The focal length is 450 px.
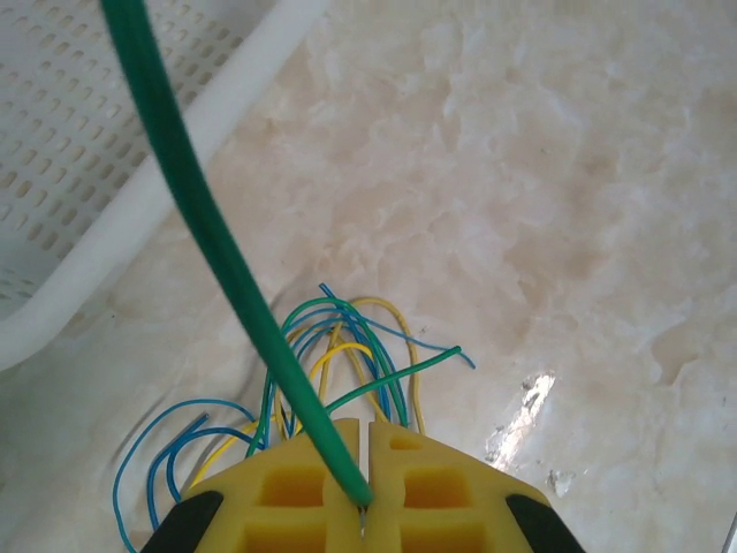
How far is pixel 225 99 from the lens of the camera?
0.160m

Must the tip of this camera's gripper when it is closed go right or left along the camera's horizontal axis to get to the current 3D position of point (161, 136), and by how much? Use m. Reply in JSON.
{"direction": "left", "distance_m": 0.020}

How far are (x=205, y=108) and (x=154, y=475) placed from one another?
7.08 inches

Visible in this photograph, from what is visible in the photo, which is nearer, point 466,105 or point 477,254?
point 477,254

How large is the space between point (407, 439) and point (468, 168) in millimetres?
236

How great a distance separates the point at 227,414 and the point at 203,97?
0.157 metres

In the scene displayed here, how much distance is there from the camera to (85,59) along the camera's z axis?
0.855 feet

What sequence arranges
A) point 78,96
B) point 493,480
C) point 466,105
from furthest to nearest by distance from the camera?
point 466,105 → point 78,96 → point 493,480

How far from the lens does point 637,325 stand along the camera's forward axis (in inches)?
11.02

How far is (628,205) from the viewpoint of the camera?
29.7 cm

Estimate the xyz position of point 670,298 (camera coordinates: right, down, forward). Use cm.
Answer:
(19.8, 1.2, 28.7)

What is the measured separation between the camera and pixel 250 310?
0.164 feet

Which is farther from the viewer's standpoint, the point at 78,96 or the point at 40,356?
the point at 78,96

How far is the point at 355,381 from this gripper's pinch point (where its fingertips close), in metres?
0.158

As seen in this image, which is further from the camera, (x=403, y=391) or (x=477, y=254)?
(x=477, y=254)

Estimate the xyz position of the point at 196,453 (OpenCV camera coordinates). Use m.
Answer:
(-0.085, 0.089, 0.232)

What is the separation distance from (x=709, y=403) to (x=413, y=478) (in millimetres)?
293

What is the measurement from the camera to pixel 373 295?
0.262m

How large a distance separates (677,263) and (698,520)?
15.4 cm

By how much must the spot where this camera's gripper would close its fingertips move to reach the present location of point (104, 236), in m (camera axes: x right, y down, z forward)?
(-0.084, -0.048, 0.051)

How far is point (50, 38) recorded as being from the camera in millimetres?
263

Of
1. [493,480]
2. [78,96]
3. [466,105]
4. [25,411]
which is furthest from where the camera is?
[466,105]

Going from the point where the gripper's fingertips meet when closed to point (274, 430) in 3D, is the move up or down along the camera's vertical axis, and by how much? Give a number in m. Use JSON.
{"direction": "down", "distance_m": 0.045}

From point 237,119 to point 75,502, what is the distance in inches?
7.94

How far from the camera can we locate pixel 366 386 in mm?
242

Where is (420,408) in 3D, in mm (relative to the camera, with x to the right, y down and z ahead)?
(33, 71, 252)

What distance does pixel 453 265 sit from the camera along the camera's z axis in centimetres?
27.2
